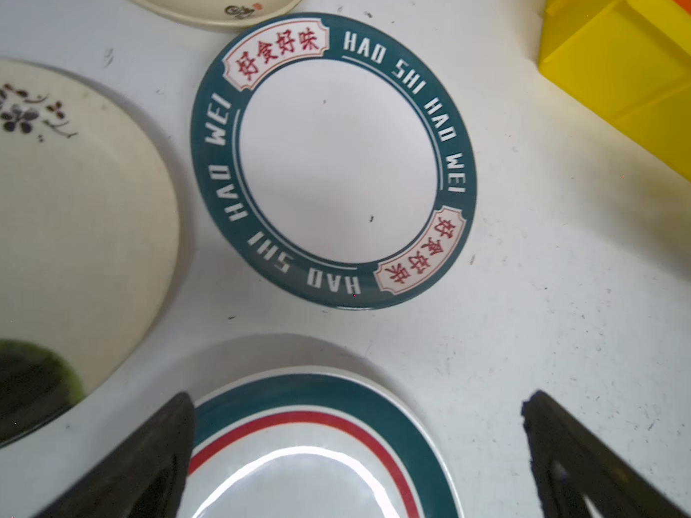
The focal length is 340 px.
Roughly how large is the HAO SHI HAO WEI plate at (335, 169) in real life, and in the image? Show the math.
Physical span ≈ 17.7 cm
Opposite edges: (241, 35), (427, 287)
Span in pixels = √((427 - 241)² + (287 - 35)²) = 313 px
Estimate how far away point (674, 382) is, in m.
0.278
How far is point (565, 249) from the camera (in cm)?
27.4
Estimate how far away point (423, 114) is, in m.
0.248
